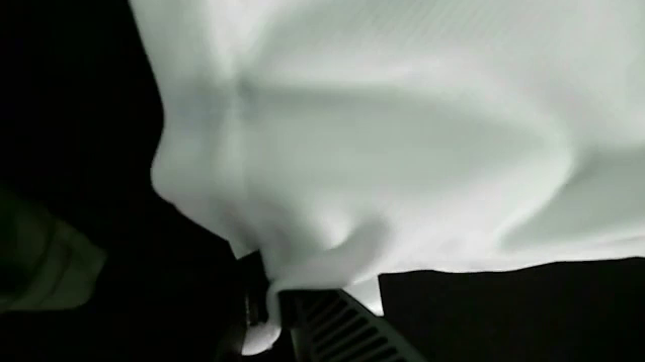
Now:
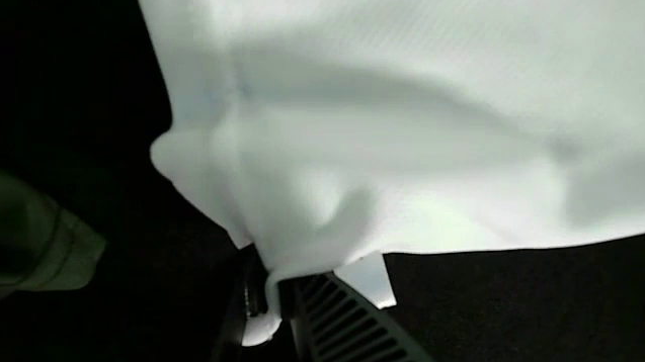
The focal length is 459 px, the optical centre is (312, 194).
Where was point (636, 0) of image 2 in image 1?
out of view
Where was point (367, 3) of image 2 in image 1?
out of view
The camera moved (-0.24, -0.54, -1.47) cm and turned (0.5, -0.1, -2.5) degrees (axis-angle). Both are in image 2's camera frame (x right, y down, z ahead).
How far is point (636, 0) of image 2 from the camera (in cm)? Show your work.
In image 1: out of view, so can't triangulate
Depth: about 14.0 cm
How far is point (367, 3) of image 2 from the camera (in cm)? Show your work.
In image 1: out of view, so can't triangulate
Depth: about 13.2 cm
